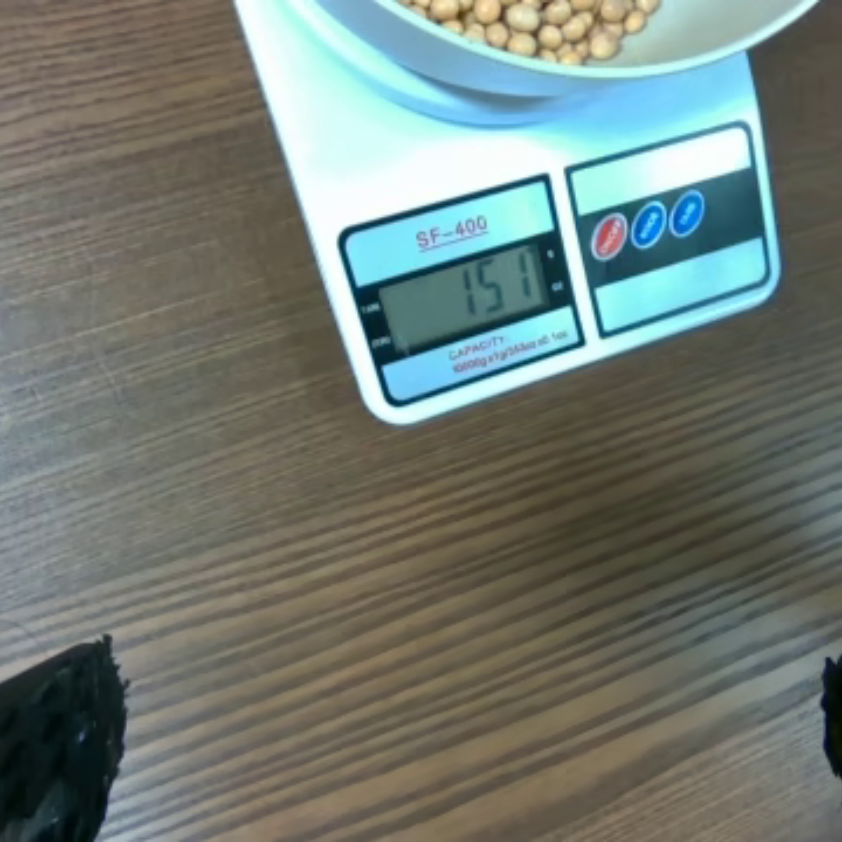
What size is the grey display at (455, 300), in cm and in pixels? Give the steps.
Actual size ≈ 5.0 cm
Endpoints: (389, 322), (540, 272)
Size in the image = sqrt((540 - 389)^2 + (322 - 272)^2) = 159 px
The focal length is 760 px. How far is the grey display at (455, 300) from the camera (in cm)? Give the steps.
Depth = focal length * actual size / size in the image = 760 * 5.0 / 159 = 23.9 cm
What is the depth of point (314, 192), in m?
0.214
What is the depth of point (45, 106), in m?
0.214
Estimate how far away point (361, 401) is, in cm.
24.6
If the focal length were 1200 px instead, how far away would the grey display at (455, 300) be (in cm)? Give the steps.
Depth = focal length * actual size / size in the image = 1200 * 5.0 / 159 = 37.7 cm
